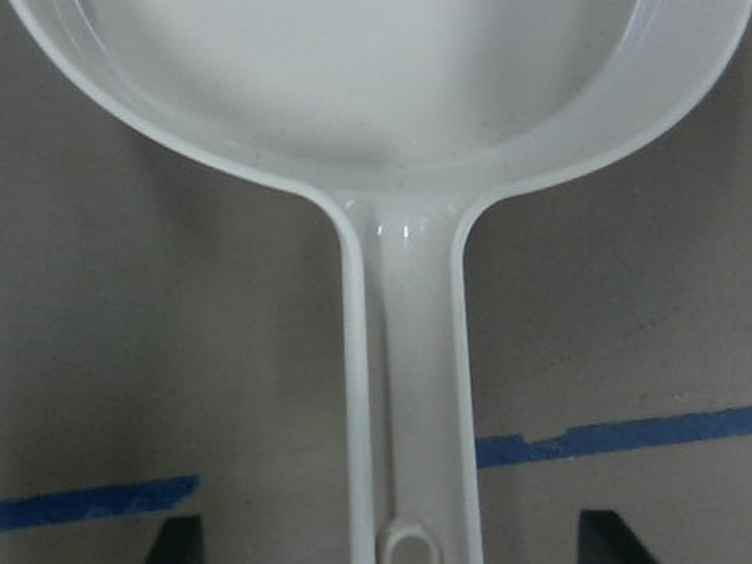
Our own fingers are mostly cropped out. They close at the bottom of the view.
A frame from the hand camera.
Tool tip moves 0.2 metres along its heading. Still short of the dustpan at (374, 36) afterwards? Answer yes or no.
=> no
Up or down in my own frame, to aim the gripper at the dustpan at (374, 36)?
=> up
